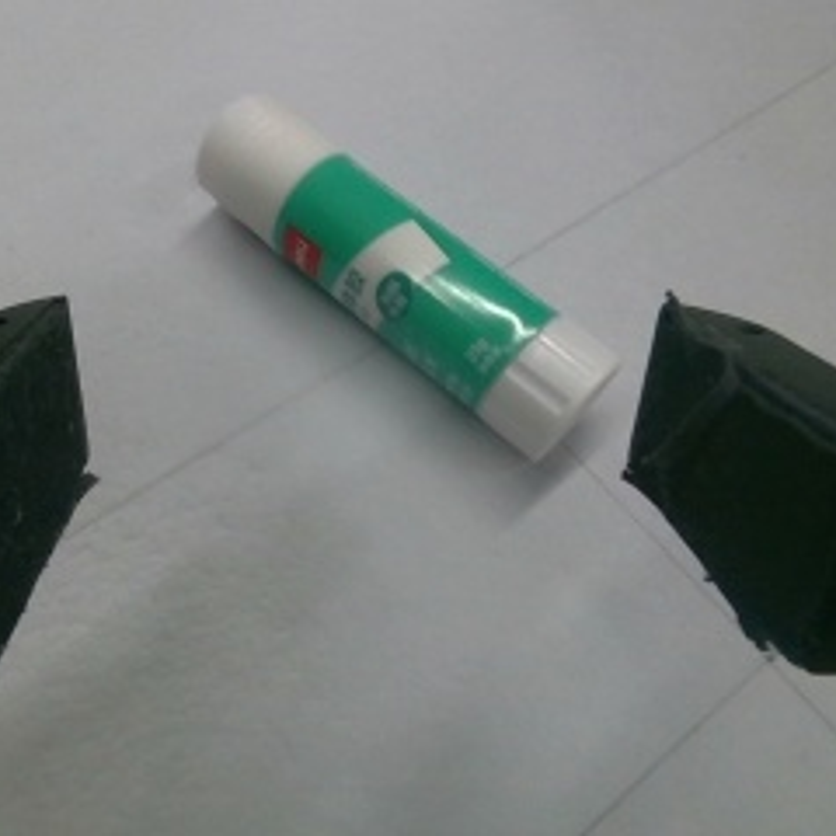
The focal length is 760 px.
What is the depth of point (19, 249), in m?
0.173
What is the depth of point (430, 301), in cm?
14.1
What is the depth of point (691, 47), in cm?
20.7
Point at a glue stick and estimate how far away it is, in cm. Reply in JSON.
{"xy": [513, 357], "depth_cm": 13.6}
